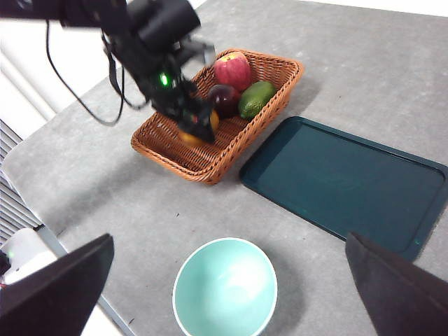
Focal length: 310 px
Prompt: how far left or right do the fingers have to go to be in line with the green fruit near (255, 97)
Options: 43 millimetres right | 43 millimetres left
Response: 43 millimetres right

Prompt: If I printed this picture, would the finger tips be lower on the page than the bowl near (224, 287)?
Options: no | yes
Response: no

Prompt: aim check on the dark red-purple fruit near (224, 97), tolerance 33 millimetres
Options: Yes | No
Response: Yes

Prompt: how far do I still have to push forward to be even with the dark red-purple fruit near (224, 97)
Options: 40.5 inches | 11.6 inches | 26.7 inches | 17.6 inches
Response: 17.6 inches

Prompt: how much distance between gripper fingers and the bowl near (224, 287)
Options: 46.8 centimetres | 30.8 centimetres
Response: 30.8 centimetres

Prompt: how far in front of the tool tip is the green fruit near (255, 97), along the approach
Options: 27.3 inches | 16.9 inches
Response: 16.9 inches

